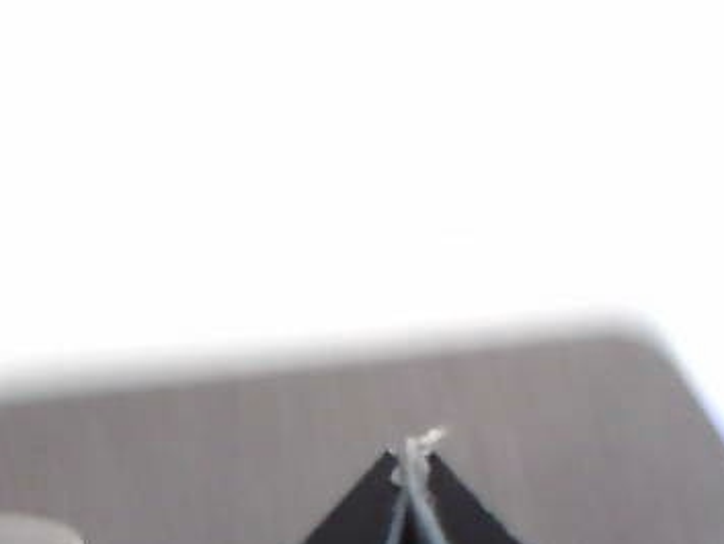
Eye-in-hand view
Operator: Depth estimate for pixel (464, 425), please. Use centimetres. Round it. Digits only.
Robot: 79
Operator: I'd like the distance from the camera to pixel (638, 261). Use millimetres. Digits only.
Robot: 856
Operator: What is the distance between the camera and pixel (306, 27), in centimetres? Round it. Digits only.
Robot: 71
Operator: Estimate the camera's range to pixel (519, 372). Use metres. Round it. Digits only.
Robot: 0.85
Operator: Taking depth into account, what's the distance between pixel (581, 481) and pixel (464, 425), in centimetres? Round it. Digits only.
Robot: 11
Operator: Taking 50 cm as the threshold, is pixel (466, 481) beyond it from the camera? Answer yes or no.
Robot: Yes
